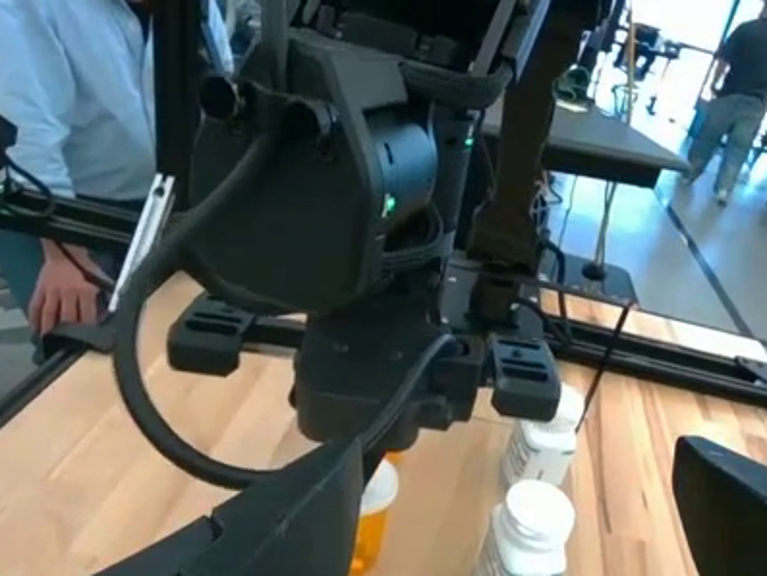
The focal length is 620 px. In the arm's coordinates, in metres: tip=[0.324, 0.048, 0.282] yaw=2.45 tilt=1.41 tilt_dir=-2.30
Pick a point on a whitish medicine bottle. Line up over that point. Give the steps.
Whitish medicine bottle: pixel (520, 569)
Where the gripper would land: below the picture
Error right in the picture ≈ 0.060 m
Error up in the picture ≈ 0.151 m
Picture right, in the arm's axes = (cos(yaw), sin(yaw)) = (cos(2.45), sin(2.45)) = (-0.770, 0.638)
Picture up, in the arm's axes = (-sin(yaw), cos(yaw)) = (-0.638, -0.770)
Move = error right × picture right + error up × picture up = 0.060 × (-0.770, 0.638) + 0.151 × (-0.638, -0.770) = (-0.143, -0.078) m
New position = tip + move = (0.324, 0.048) + (-0.143, -0.078) = (0.181, -0.030) m
Distance to move = √((-0.143)² + (-0.078)²) = 0.163 m
Lined up already (within 0.02 m)? 0.163 ≥ 0.02, so no
